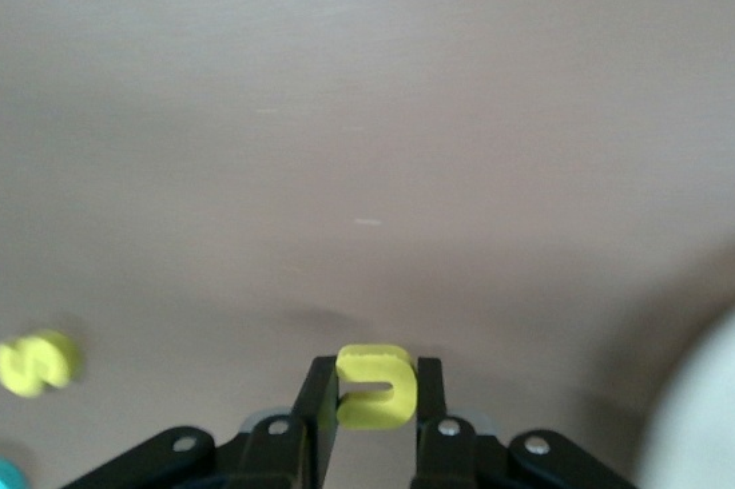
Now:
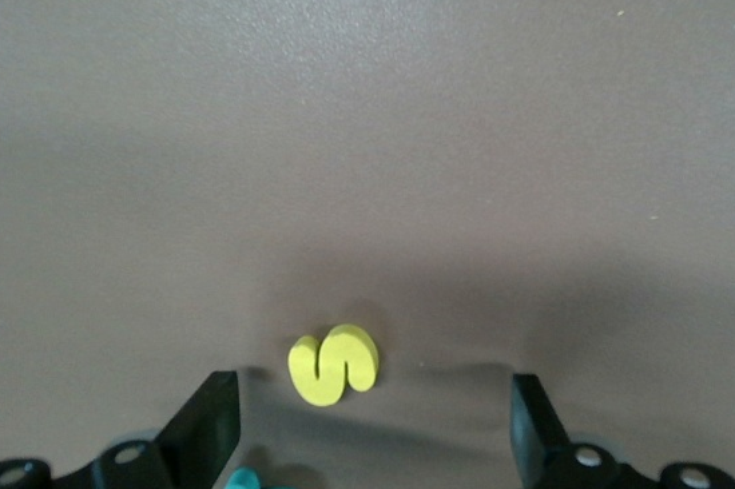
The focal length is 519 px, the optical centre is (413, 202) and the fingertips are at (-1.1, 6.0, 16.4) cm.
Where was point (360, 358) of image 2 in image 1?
[54, 361]
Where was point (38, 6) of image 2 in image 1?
out of view
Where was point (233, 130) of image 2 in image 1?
out of view
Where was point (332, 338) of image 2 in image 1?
[28, 342]
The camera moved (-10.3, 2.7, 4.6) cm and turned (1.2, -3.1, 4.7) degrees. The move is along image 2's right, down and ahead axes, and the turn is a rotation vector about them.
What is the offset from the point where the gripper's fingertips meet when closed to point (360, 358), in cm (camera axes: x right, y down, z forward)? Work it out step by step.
Same point in image 1: (54, 361)
Lens distortion: small
Corrected for the turn = (54, 361) rotated by (-1.2, 3.1, -4.7) degrees = (106, 394)
Disparity in x = 106 - 360 = -254 px
Pixels from centre = 106 - 413 = -307 px
Depth = (focal length · move right - pixels from centre · move ahead) / disparity = (519 · (-10.3) - (-307) · 4.6) / (-254) = (-5345.7 - (-1412.2)) / (-254) = -3933.5 / (-254) = 15.5 cm
Right of the camera = (x - centre x) · depth / focal length = (360 - 413) · 15.5 / 519 = -1.6 cm
Down from the camera = (y - centre y) · depth / focal length = (358 - 202) · 15.5 / 519 = 4.7 cm
Offset = (right, down, depth) - fingertips = (-1.6, 4.7, 15.5) - (-1.1, 6.0, 16.4) = (-0.5, -1.3, -0.9) cm
Would the fingertips close on that exact spot? maybe
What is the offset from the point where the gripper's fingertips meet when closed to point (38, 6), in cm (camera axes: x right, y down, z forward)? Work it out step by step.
Same point in image 1: out of view, so can't triangulate
Depth by eye ≈ 15.2 cm
Right of the camera = (x - centre x) · depth / focal length = (38 - 413) · 15.2 / 519 = -11.0 cm
Down from the camera = (y - centre y) · depth / focal length = (6 - 202) · 15.2 / 519 = -5.7 cm
Offset = (right, down, depth) - fingertips = (-11.0, -5.7, 15.2) - (-1.1, 6.0, 16.4) = (-9.9, -11.7, -1.2) cm
Would the fingertips close on that exact spot? no
